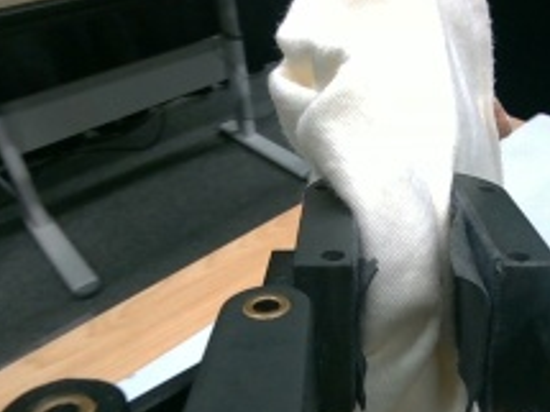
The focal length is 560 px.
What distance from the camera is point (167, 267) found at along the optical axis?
1.594 meters

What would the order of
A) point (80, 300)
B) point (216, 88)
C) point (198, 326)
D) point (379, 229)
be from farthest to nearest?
point (216, 88) → point (80, 300) → point (198, 326) → point (379, 229)

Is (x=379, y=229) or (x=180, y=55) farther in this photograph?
(x=180, y=55)

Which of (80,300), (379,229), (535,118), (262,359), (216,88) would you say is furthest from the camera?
(216,88)

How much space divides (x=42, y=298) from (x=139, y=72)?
721mm

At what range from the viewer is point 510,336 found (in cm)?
7.8

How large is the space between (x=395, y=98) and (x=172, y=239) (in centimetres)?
163.0

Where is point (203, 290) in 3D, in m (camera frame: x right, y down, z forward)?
(-0.065, 0.080, 0.534)

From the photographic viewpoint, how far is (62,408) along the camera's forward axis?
2.49 inches

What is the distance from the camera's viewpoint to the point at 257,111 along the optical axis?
7.734 ft

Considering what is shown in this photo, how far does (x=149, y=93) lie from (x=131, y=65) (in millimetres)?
102

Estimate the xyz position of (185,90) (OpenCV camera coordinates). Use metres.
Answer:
(-0.287, -0.379, 1.938)

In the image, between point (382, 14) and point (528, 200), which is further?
point (528, 200)

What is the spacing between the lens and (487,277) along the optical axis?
0.081 m

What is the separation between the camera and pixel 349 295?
81 mm

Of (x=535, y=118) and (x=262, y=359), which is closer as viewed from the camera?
(x=262, y=359)

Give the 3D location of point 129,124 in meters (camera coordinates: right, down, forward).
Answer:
(-0.560, -0.317, 2.319)

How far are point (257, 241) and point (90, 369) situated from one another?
0.655 ft

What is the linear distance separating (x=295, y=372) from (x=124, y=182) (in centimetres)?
199.2

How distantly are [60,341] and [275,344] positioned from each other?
19.01 inches

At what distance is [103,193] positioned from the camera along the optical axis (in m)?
1.947

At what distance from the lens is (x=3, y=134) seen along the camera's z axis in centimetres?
160.7

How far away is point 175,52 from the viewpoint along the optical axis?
1.861 meters
